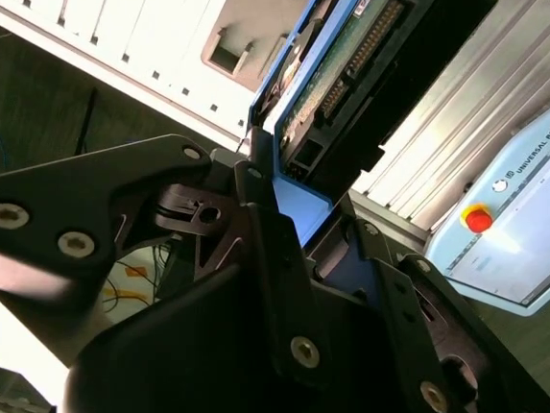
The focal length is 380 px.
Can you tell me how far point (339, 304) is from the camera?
0.09 meters

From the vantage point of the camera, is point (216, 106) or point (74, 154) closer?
point (216, 106)

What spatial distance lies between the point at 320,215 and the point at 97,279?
8.1 cm

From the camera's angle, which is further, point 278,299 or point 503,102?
point 503,102

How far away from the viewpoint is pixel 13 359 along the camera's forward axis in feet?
0.23

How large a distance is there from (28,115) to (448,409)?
1622 mm

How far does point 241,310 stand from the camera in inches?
2.99

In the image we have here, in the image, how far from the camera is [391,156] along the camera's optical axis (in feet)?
1.65

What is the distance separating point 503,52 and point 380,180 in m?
0.20

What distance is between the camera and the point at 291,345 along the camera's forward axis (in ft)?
0.22

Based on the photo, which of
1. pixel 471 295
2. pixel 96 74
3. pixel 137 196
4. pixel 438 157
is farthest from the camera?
pixel 471 295

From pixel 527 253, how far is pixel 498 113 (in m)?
0.21

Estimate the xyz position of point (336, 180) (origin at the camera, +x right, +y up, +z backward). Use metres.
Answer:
(0.021, 0.009, -0.132)

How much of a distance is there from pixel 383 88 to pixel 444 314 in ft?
0.22

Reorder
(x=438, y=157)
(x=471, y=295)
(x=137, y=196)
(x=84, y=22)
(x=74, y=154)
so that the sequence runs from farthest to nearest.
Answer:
(x=74, y=154), (x=471, y=295), (x=438, y=157), (x=84, y=22), (x=137, y=196)

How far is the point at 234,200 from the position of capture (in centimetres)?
10.8

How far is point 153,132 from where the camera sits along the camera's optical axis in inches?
53.80

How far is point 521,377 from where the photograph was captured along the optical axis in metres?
0.10

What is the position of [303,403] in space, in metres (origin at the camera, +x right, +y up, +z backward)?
(0.005, -0.033, -0.065)

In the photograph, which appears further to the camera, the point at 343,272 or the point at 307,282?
the point at 343,272

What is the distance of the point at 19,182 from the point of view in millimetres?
72

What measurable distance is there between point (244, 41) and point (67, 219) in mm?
399

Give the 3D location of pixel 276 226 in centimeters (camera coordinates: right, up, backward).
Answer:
(0.0, -0.5, -9.4)
